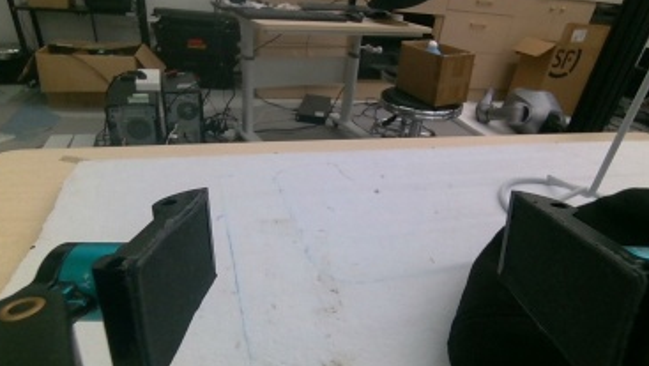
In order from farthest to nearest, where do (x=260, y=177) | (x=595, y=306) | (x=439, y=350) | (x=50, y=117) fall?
1. (x=50, y=117)
2. (x=260, y=177)
3. (x=439, y=350)
4. (x=595, y=306)

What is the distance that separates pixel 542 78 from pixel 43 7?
3.315 m

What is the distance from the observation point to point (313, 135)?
2.178 metres

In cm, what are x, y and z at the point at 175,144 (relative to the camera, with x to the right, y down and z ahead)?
(-59.2, -15.4, 152.2)

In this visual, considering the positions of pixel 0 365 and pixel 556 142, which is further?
pixel 556 142

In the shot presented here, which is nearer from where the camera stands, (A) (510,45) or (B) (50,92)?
(B) (50,92)

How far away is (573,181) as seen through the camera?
1.448 feet

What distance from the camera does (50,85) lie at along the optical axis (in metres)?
2.120

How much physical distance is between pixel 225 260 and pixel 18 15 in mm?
2988

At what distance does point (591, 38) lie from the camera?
8.871 feet

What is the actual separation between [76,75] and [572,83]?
10.707 ft

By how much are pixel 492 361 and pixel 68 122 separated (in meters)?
2.386

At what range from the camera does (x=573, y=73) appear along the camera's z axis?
2.786 m

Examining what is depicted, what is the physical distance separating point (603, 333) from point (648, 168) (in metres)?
0.565

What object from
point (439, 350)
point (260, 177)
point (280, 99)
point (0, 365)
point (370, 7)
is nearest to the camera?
point (0, 365)

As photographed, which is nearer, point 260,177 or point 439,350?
point 439,350

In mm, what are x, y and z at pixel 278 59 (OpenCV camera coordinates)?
(-225, -602, 1881)

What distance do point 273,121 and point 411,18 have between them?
4.003 ft

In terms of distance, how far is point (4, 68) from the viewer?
7.761 feet

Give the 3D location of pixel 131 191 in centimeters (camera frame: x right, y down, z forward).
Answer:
(-16.8, 0.8, 33.1)

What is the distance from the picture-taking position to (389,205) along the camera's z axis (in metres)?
0.355

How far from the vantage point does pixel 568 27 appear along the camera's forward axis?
2.671 meters

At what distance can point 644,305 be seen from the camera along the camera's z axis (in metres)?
0.063
